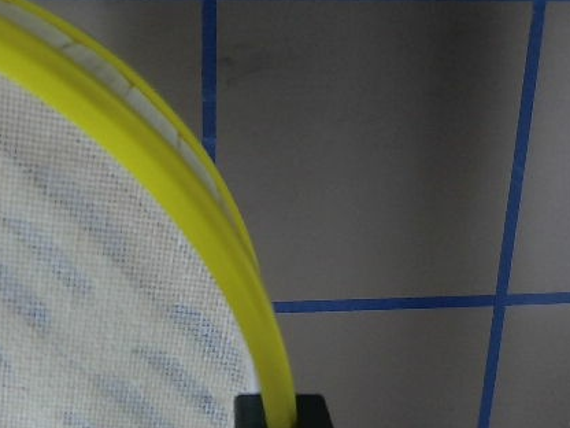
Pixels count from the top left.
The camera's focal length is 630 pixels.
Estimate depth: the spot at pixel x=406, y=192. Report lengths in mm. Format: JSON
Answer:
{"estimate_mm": 486}
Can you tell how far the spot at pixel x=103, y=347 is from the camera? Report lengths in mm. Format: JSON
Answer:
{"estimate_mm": 157}
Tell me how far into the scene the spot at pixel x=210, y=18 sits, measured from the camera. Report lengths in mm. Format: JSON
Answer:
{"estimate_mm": 427}
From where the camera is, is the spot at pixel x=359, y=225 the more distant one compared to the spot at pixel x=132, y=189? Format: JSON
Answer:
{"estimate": true}
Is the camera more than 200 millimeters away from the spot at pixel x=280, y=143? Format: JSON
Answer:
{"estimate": true}
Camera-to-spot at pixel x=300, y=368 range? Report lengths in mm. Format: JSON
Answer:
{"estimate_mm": 519}
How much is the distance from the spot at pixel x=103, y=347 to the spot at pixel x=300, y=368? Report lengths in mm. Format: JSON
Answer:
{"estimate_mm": 378}
